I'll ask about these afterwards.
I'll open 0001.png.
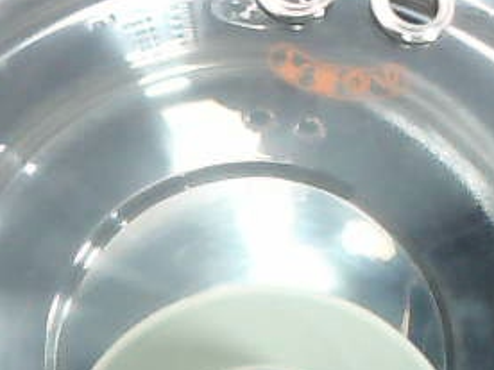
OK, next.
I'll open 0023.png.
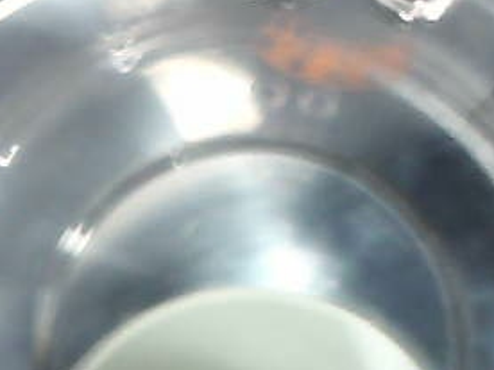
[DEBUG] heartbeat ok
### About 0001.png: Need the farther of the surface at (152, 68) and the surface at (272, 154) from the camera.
surface at (272, 154)

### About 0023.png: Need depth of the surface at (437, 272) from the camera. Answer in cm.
25.2

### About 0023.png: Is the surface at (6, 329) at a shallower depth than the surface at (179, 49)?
no

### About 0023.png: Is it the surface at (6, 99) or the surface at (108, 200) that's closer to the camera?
surface at (6, 99)

